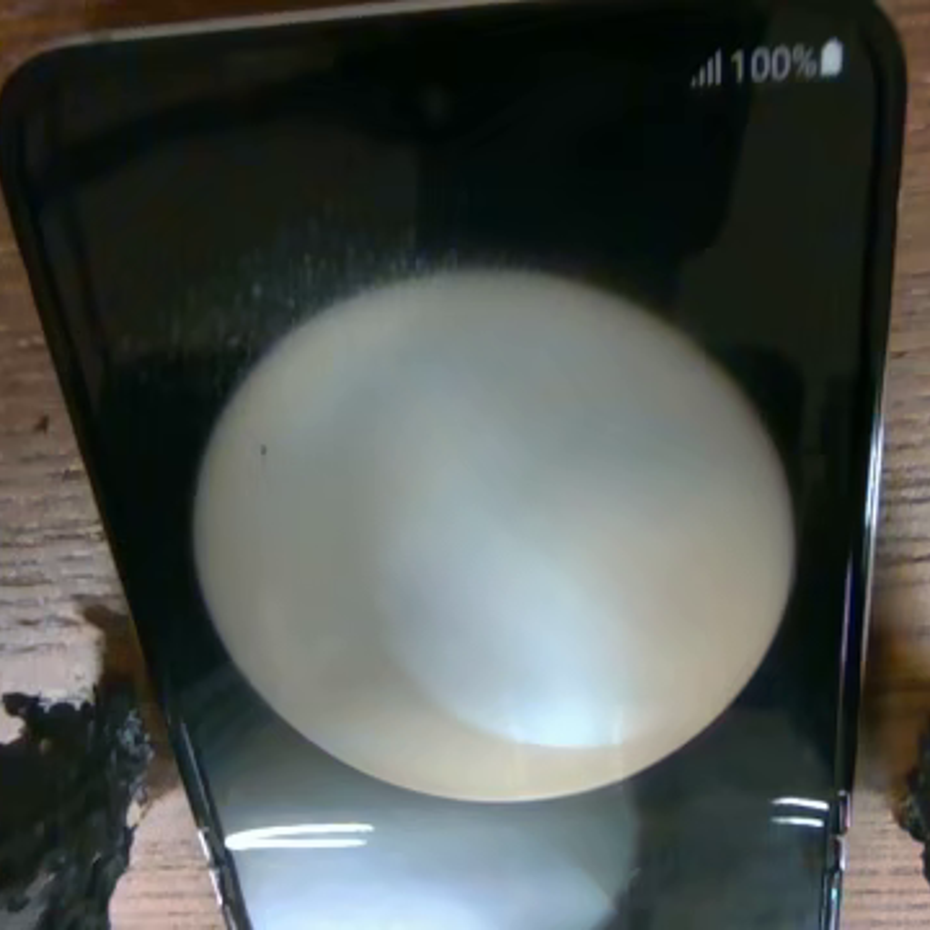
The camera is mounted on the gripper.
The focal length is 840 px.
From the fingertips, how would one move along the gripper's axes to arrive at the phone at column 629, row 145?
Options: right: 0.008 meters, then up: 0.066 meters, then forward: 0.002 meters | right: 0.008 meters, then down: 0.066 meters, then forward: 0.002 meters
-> right: 0.008 meters, then up: 0.066 meters, then forward: 0.002 meters
